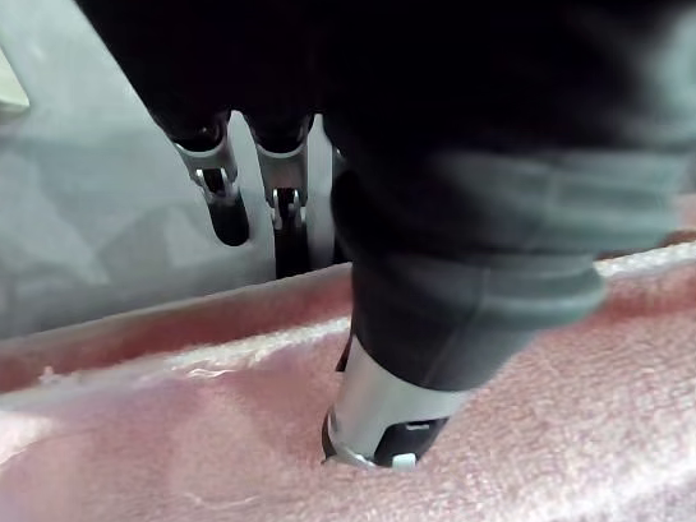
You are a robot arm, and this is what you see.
A string stretched from the spot at pixel column 491, row 363 to the spot at pixel column 88, row 180 would measure 0.150 m.
Of the two, the spot at pixel column 491, row 363 and the spot at pixel column 88, row 180, the one nearest the camera is the spot at pixel column 491, row 363.
Relative to the camera, the spot at pixel column 462, row 328 sits at a depth of 0.064 m.
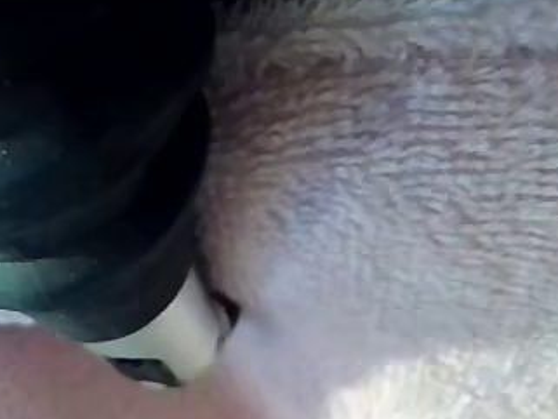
A string stretched from the spot at pixel column 30, row 98 to the spot at pixel column 47, row 207 would measure 0.013 m.
Relative to the camera, the spot at pixel column 30, row 98 sits at a depth of 0.058 m.
